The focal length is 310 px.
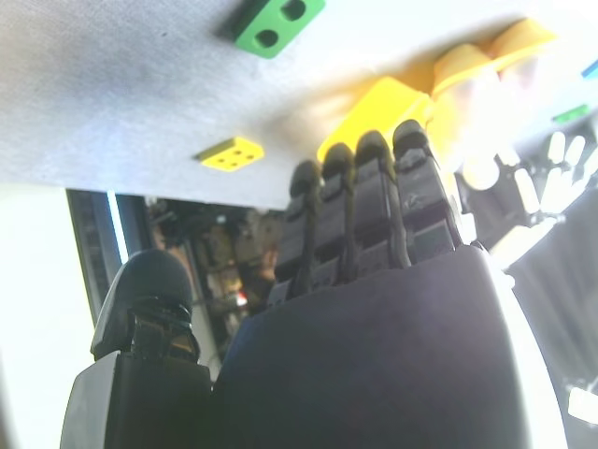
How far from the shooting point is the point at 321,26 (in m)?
0.157

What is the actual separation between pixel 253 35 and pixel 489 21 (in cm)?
15.1

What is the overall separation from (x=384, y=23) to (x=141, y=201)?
1.412 ft

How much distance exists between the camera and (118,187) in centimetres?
26.9

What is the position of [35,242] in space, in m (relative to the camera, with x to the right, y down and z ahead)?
(-0.342, 0.004, 0.363)

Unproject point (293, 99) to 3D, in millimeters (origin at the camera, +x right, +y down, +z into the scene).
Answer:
(-18, -97, 214)

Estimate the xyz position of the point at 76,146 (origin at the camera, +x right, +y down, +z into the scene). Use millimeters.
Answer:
(-156, -59, 195)

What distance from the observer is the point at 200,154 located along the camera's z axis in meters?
0.252

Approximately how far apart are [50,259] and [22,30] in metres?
0.356

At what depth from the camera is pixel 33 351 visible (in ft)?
1.117

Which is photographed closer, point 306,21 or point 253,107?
point 306,21

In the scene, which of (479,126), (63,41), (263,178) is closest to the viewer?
(63,41)

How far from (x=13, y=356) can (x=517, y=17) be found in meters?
0.551

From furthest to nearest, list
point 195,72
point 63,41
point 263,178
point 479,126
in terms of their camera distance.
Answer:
point 263,178 > point 479,126 > point 195,72 > point 63,41

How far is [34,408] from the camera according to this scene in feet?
1.086

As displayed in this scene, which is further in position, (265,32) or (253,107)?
(253,107)

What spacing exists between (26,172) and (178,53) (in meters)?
0.151

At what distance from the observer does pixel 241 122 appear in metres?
0.223

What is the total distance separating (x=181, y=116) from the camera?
197mm

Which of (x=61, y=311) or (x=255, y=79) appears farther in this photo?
(x=61, y=311)

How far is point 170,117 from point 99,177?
99mm

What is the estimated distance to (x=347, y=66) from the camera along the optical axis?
7.70 inches

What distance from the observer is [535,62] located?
0.624 feet
